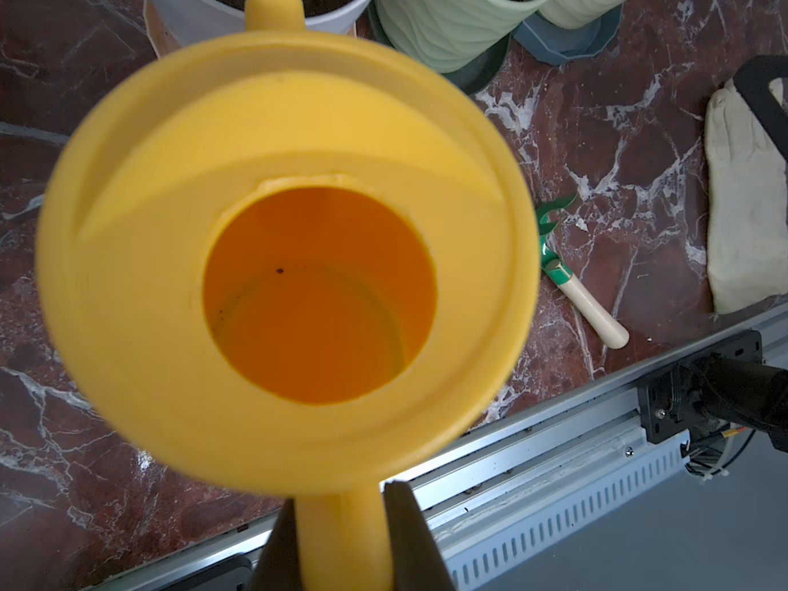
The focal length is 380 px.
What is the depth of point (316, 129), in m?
0.067
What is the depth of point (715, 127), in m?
0.423
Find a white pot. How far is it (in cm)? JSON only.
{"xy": [198, 19], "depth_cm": 16.1}
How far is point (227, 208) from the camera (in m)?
0.064
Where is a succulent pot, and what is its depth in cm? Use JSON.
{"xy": [445, 19], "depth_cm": 24.5}
